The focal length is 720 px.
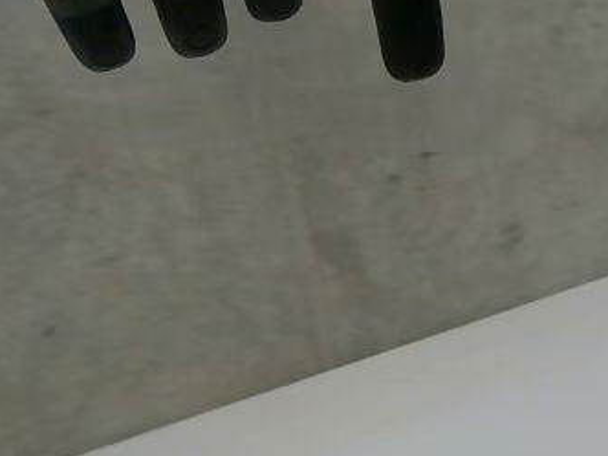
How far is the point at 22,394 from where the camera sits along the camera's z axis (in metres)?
0.573

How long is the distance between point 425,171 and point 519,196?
107mm

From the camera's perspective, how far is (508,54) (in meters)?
0.689

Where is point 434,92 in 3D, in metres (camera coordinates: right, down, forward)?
(0.123, -0.127, 0.666)

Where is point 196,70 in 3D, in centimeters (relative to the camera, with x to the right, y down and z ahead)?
(-8.4, -12.7, 60.3)

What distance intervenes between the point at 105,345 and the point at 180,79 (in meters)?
0.219

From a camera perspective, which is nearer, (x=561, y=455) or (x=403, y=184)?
(x=561, y=455)

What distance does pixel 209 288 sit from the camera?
0.612m

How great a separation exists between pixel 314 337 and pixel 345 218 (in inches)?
4.30

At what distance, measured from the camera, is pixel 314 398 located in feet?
1.901

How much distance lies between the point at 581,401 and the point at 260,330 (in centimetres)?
27.9

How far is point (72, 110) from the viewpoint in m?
0.578

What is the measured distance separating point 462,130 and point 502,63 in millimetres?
81

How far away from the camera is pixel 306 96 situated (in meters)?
0.631

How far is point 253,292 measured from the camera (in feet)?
2.043

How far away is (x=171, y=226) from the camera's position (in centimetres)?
60.1

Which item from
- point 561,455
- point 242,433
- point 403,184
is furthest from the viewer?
point 403,184

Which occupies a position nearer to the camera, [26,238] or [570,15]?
[26,238]

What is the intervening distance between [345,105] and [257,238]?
0.141 metres

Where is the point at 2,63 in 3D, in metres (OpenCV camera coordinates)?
(-0.217, -0.120, 0.563)

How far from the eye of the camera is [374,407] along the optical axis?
0.530 metres

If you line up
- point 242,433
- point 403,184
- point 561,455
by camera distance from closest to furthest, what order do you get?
point 561,455
point 242,433
point 403,184

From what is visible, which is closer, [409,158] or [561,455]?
[561,455]
